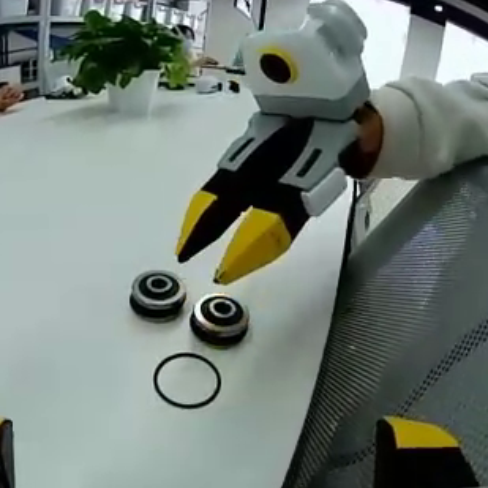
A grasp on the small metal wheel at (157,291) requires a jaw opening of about forty millimetres.
